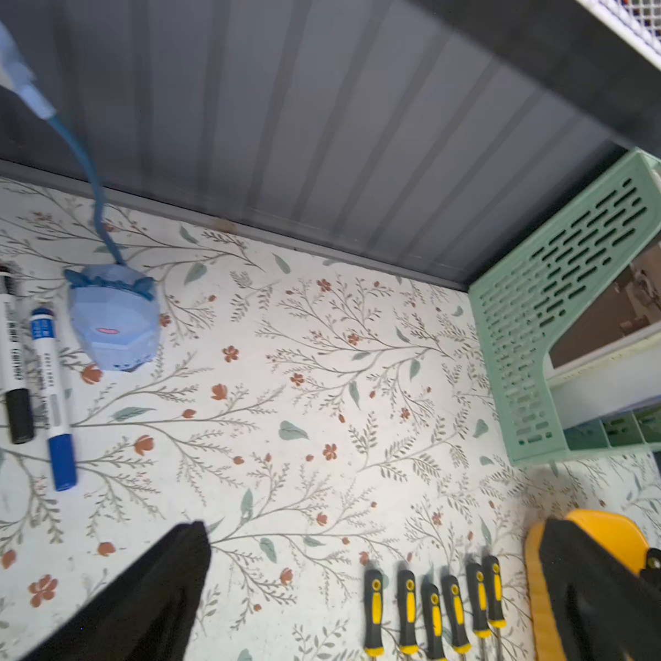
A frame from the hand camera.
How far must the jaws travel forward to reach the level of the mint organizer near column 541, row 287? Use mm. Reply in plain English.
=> The fingertips would draw level with the mint organizer near column 541, row 287 after a forward move of 375 mm.
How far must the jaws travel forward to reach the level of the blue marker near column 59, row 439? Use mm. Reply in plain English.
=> The fingertips would draw level with the blue marker near column 59, row 439 after a forward move of 154 mm.
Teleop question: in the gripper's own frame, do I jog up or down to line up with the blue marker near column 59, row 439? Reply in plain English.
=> To aim directly at the blue marker near column 59, row 439, the end effector must shift, in its own frame, down.
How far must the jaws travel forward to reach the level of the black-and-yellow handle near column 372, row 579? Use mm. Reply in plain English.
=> The fingertips would draw level with the black-and-yellow handle near column 372, row 579 after a forward move of 148 mm.
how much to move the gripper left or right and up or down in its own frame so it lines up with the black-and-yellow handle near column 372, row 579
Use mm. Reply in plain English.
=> In the gripper's frame, pointing the fingers straight at the black-and-yellow handle near column 372, row 579 calls for a shift of 3 mm to the right and 262 mm down.
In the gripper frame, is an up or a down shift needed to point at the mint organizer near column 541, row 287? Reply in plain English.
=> In the gripper's frame, the vertical direction toward the mint organizer near column 541, row 287 is down.
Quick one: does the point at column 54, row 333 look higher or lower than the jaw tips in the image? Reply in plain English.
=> The point at column 54, row 333 is higher in the image.
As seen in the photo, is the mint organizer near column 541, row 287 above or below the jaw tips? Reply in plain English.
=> The mint organizer near column 541, row 287 appears above the jaw tips in the photo.
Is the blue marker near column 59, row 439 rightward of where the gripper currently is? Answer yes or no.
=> no
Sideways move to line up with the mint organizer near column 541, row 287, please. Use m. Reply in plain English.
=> The TCP must translate sideways to align with the mint organizer near column 541, row 287, by 0.216 m to the right.
